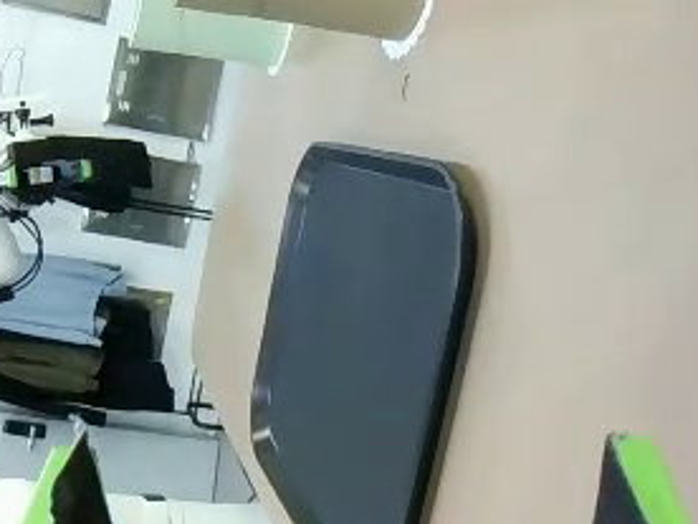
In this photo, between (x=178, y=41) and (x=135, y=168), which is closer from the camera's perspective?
(x=178, y=41)

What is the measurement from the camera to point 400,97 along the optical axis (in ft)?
1.979

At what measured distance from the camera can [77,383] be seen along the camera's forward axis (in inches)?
160.50

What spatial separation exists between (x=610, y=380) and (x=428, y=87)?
266mm

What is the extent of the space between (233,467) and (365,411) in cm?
384.9

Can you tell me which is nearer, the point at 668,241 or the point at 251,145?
the point at 668,241

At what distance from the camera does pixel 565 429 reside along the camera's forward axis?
0.367 meters

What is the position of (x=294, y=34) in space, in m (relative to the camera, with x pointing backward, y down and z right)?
(-0.911, -0.231, -0.055)

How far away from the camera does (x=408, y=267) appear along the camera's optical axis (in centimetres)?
53.5

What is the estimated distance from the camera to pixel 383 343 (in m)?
0.553

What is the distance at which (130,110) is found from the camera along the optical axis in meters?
4.268

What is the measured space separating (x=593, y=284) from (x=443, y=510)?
0.520ft

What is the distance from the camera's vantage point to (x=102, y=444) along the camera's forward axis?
435.7cm

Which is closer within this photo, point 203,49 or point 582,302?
point 582,302

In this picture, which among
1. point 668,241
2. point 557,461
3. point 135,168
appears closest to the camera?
point 668,241

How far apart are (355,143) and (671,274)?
0.384 m

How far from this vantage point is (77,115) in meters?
4.157

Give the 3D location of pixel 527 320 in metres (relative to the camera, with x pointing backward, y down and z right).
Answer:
(-0.412, 0.027, 0.081)

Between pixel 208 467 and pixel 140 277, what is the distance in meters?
1.017

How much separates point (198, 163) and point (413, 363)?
3993mm

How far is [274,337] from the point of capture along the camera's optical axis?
2.542 ft

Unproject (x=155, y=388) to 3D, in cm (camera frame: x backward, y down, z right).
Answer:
(-435.0, 61.6, -93.2)

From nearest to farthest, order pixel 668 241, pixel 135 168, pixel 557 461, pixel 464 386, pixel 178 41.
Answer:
pixel 668 241 → pixel 557 461 → pixel 464 386 → pixel 178 41 → pixel 135 168
